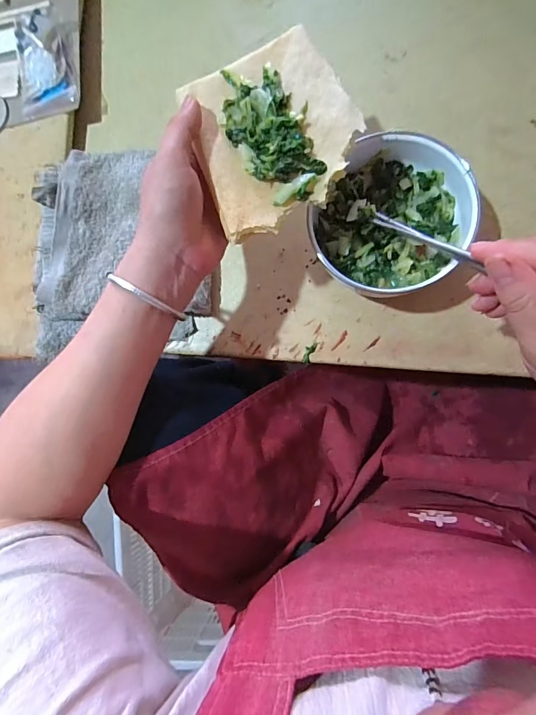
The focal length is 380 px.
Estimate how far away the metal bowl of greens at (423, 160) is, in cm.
35.5
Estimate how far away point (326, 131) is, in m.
0.285
